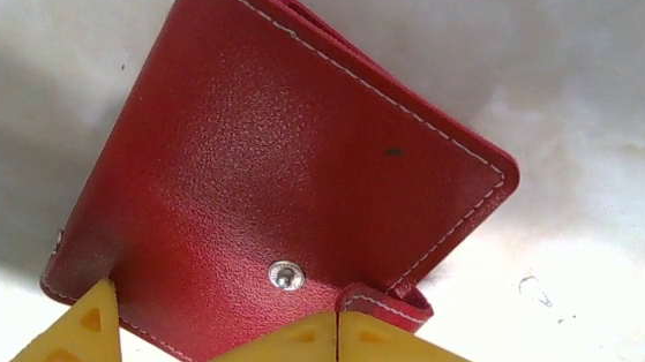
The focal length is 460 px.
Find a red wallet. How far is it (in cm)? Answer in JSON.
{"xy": [262, 148], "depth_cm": 9.3}
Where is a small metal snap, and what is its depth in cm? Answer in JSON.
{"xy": [285, 274], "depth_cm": 10.6}
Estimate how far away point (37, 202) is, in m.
0.127
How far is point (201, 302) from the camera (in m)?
0.114
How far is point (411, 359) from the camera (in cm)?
7.1
